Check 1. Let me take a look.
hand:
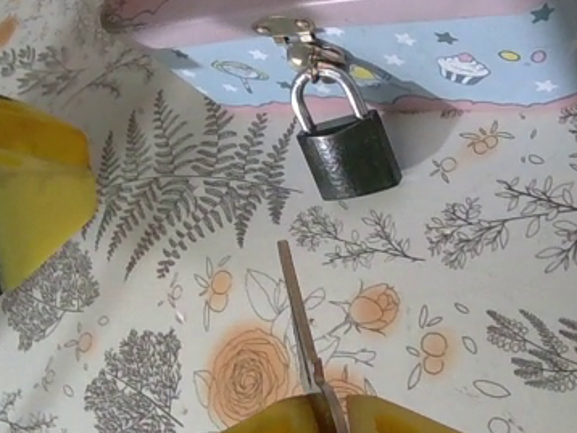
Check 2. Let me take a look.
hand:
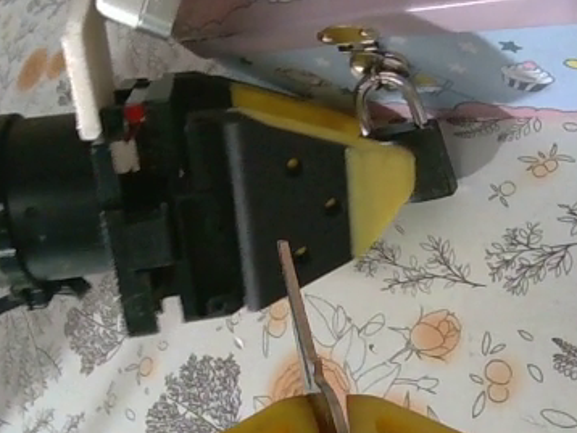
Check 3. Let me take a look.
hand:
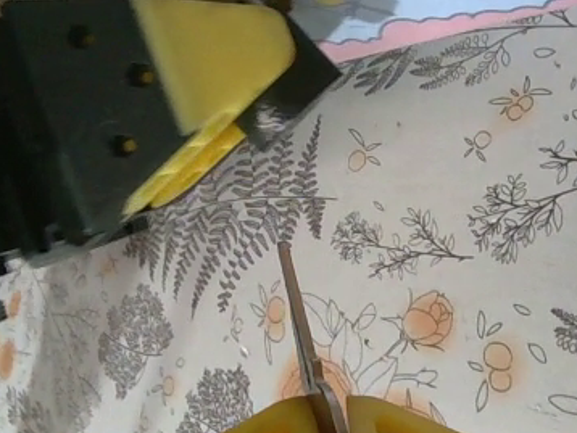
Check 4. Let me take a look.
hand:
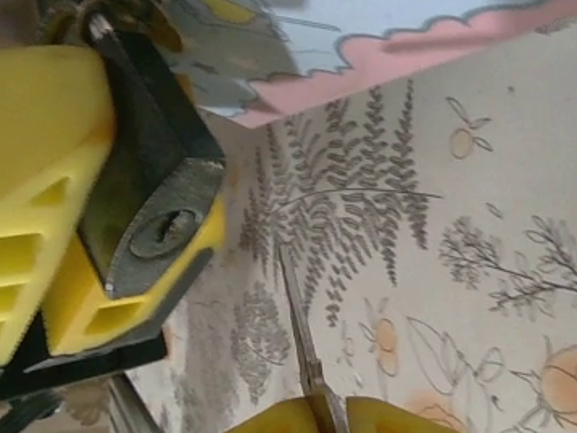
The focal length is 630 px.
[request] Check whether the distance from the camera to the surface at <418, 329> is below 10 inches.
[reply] Yes.
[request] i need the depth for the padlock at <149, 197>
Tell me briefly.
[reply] The padlock at <149, 197> sits about 3.5 inches away.
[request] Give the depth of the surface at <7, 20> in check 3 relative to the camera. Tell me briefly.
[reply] 5.9 inches, roughly.
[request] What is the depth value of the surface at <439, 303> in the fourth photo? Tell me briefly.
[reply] It's about 6.7 inches away.
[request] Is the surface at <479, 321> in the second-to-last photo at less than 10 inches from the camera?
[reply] Yes.
